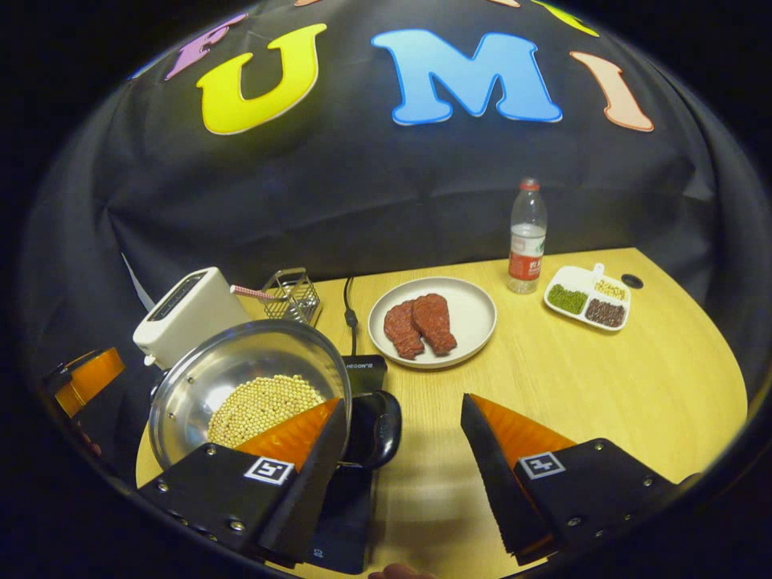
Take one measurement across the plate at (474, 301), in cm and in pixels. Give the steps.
Actual size ≈ 21.1 cm
Edge pixels: (368, 322), (496, 322)
Apparent size = 496 - 368 = 128 px
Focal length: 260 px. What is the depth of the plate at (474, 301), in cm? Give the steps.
Depth = focal length × actual size / apparent size = 260 × 21.1 / 128 = 42.9 cm
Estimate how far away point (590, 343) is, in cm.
31.5
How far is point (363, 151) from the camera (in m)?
0.423
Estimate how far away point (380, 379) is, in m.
0.291
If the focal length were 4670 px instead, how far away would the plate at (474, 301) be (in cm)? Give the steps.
Depth = focal length × actual size / apparent size = 4670 × 21.1 / 128 = 769.8 cm
